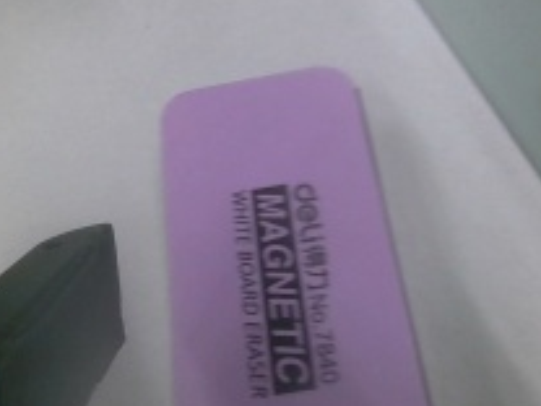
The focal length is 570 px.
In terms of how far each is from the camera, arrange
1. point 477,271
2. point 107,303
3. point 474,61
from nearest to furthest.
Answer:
point 107,303 < point 477,271 < point 474,61

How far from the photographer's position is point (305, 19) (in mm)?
191

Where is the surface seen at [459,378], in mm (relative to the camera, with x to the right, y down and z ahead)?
(45, 42, 132)

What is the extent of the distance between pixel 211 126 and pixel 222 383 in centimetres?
6.2

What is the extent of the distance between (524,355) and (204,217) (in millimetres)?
83

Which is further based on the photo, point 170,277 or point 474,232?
point 474,232

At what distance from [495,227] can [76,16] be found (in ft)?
0.523

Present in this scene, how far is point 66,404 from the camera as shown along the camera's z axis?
3.12 inches

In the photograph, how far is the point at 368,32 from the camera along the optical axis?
184mm

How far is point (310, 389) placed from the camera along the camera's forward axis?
109mm

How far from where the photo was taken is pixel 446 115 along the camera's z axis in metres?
0.165

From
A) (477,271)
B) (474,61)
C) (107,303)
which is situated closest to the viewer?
(107,303)

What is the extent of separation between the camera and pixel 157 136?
0.177 m

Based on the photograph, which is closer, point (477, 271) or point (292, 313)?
point (292, 313)

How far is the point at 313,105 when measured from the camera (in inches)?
5.51

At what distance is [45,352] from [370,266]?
0.222ft

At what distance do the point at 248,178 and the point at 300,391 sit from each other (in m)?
0.050

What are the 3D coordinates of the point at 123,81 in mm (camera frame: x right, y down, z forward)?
(-48, -40, 189)

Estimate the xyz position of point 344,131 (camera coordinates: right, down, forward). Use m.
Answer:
(0.018, -0.017, 0.135)

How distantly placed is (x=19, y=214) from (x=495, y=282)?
13.6cm

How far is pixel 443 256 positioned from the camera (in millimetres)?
146

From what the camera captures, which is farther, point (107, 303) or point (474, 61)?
point (474, 61)

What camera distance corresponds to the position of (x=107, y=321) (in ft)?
0.307
